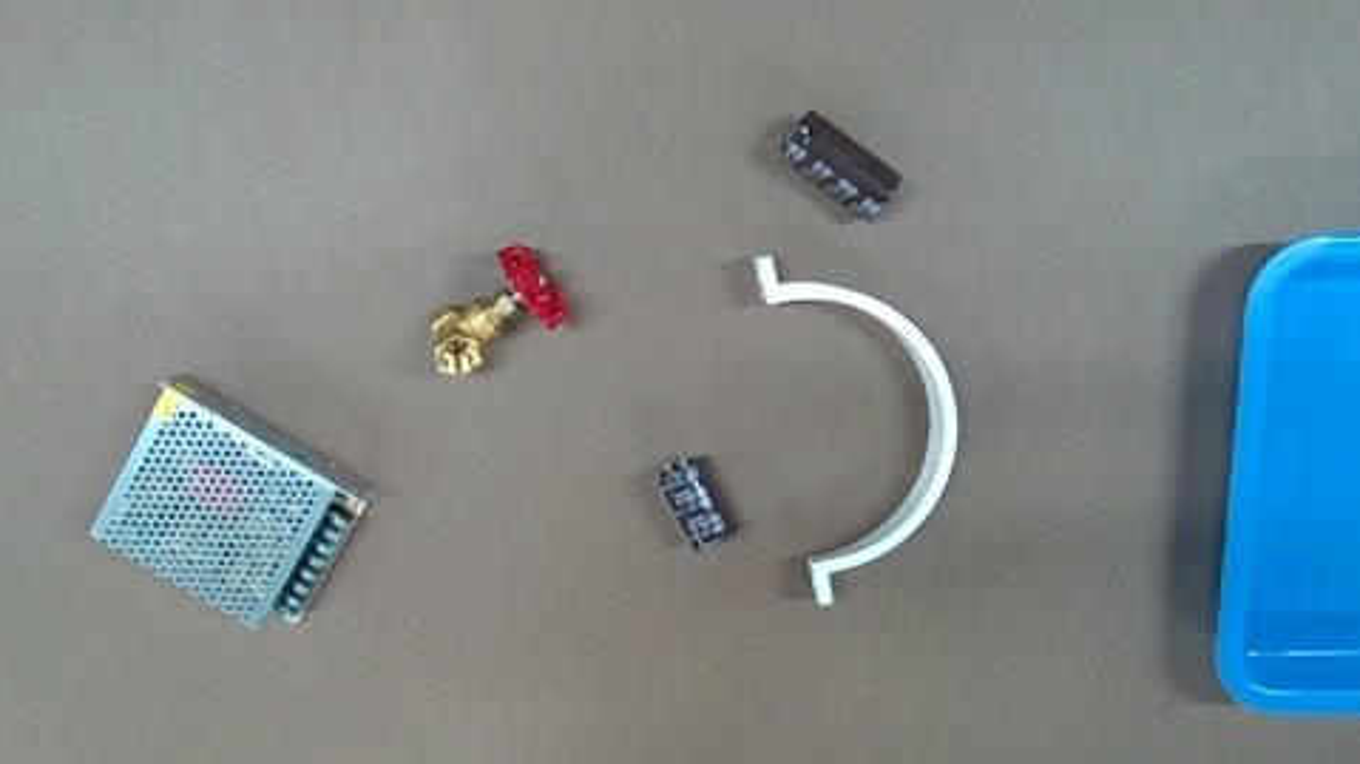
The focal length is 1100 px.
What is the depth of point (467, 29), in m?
0.597
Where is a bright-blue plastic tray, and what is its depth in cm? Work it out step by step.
Position in the image: (1330, 626)
Edges: (1333, 237), (1333, 711)
Size in the image = 711 − 237 = 474 px
Real size ≈ 26.2 cm
Distance = focal length × real size / size in the image = 1100 × 26.2 / 474 = 60.8 cm
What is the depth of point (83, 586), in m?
0.662
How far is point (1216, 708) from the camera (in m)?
0.643
